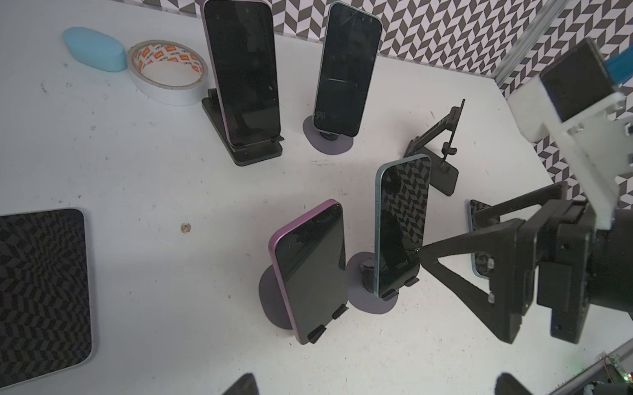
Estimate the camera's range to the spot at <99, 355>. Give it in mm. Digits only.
281
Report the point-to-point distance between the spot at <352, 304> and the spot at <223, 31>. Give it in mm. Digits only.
322
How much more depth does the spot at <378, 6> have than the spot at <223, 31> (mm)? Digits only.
278
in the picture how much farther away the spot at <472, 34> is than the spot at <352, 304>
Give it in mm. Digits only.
328
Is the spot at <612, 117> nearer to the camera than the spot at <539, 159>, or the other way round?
spot at <612, 117>
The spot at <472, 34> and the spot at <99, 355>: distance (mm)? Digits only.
880
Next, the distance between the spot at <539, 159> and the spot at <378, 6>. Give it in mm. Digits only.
516
